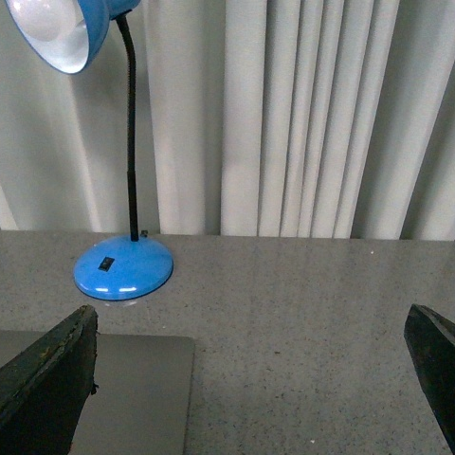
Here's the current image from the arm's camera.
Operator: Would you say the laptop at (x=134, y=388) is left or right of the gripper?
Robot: left
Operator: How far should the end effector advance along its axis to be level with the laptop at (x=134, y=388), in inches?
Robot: 6.5
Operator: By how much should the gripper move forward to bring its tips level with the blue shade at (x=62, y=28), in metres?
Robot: 0.326
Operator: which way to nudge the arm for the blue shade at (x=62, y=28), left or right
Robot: left
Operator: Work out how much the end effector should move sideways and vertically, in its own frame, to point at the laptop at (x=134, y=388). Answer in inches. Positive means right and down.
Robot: (-3.4, 9.7)
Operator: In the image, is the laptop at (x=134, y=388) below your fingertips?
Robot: yes
